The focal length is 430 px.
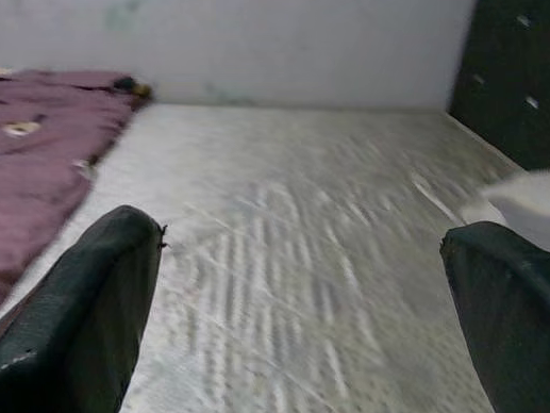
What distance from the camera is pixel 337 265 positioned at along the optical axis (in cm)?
76.4

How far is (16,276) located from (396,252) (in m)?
0.656

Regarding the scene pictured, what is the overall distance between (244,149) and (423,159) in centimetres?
50.8

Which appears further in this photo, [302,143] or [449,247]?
[302,143]

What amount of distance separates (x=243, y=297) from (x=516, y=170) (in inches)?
35.79

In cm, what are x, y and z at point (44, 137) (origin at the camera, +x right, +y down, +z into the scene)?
(-59.8, -17.7, 110.2)

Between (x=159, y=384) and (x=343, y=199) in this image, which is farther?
(x=343, y=199)

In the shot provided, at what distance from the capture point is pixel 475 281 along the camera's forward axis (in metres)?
0.090

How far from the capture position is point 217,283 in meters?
0.700

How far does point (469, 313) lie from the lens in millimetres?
94

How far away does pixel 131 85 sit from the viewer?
1386mm

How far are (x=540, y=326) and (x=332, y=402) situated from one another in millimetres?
507

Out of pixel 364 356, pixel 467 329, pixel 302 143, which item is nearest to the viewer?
pixel 467 329

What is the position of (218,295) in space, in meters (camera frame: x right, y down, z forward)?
(-0.089, 0.141, 0.678)

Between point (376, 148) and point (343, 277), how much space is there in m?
0.625

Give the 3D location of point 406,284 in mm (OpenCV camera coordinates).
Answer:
(225, 134, 732)

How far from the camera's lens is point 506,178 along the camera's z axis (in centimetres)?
114.7

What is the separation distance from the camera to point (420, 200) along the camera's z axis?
100.5cm

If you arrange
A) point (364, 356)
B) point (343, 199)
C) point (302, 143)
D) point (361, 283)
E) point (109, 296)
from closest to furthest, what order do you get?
point (109, 296) < point (364, 356) < point (361, 283) < point (343, 199) < point (302, 143)

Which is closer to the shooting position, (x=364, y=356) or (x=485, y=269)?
(x=485, y=269)

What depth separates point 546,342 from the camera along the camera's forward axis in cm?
6.8

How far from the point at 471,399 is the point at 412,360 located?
84mm

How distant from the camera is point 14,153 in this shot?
101.9 centimetres
